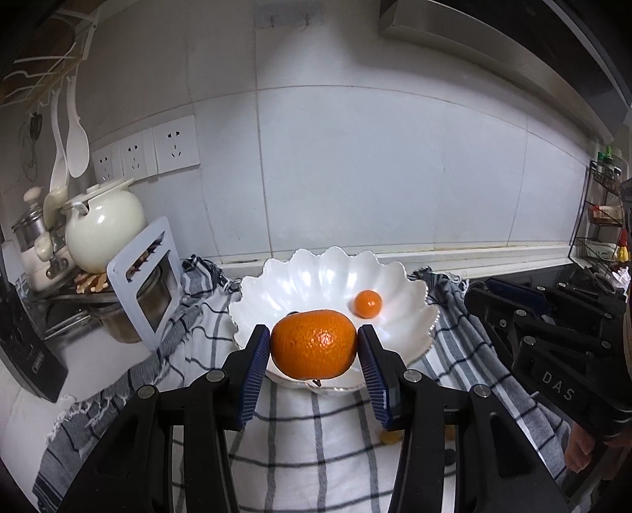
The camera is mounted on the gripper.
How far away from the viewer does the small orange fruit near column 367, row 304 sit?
362 millimetres
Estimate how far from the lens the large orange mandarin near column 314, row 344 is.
106 millimetres
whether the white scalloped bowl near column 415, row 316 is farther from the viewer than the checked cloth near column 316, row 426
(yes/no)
Yes
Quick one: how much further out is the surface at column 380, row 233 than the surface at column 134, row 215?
154 millimetres
